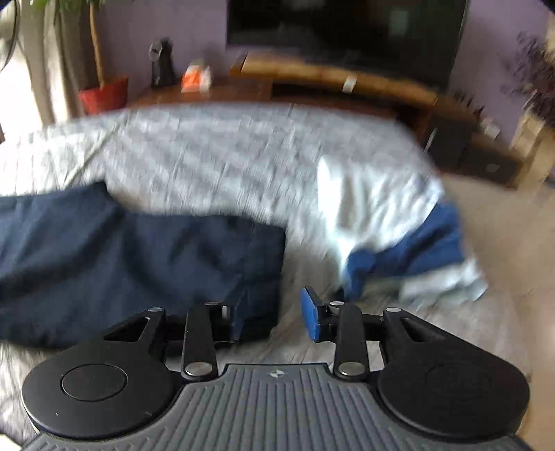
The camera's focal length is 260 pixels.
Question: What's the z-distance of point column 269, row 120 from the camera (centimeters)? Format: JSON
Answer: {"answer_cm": 49.1}

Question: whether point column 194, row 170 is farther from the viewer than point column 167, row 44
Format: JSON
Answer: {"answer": false}

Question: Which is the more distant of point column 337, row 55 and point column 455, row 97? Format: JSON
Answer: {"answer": "point column 455, row 97"}

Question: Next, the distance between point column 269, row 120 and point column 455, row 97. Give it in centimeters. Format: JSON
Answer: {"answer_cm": 130.0}

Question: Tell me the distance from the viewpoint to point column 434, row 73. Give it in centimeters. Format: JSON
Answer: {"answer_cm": 85.0}

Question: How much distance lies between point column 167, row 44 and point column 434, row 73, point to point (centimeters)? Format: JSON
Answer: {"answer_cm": 119.0}

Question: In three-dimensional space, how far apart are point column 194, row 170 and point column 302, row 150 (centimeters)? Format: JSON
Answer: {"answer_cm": 18.1}

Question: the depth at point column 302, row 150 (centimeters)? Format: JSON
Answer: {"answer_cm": 42.3}

